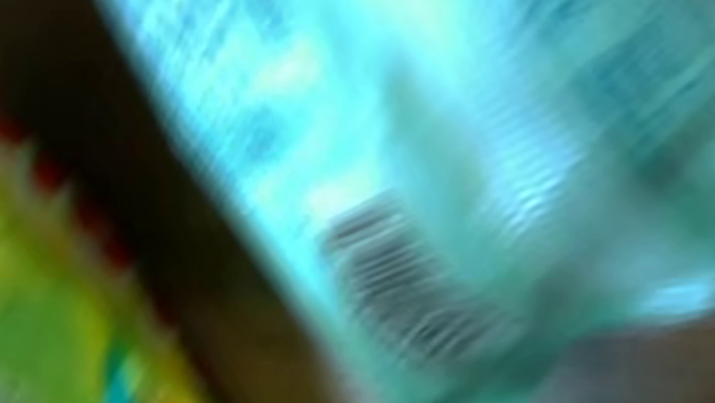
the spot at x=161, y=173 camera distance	129 millimetres
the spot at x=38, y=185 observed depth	125 millimetres
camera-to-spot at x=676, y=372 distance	85 millimetres
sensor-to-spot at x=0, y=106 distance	149 millimetres
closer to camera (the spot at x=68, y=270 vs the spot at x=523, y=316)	The spot at x=523, y=316
